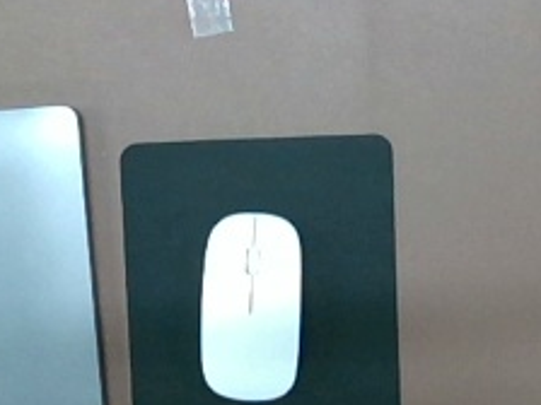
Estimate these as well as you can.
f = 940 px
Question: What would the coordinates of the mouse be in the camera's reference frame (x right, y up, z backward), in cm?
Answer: (-1.8, -6.4, -54.0)

